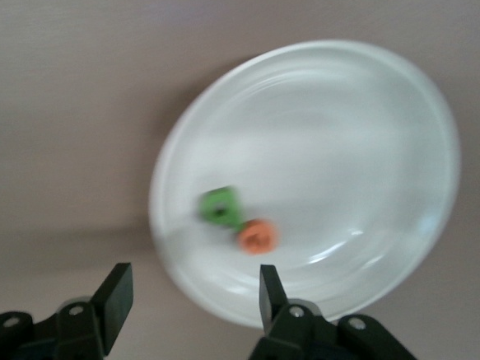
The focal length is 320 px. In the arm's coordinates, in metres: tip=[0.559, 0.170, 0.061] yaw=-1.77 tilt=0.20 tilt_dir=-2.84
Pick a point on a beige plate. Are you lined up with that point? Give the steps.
Beige plate: at (323, 129)
Spot straight below the gripper: (194, 229)
Offset right in the image ≈ 0.088 m
Offset up in the image ≈ 0.065 m
Image right, in the arm's axes = (cos(yaw), sin(yaw)) = (cos(-1.77), sin(-1.77)) = (-0.198, -0.980)
Image up, in the arm's axes = (-sin(yaw), cos(yaw)) = (0.980, -0.198)
Move = offset right × image right + offset up × image up = 0.088 × (-0.198, -0.980) + 0.065 × (0.980, -0.198) = (0.046, -0.099) m
Target = tip + move = (0.559, 0.170) + (0.046, -0.099) = (0.605, 0.071) m
Length of the move = √(0.046² + (-0.099)²) = 0.109 m
Lined up (within 0.02 m)? 0.109 ≥ 0.02, so no
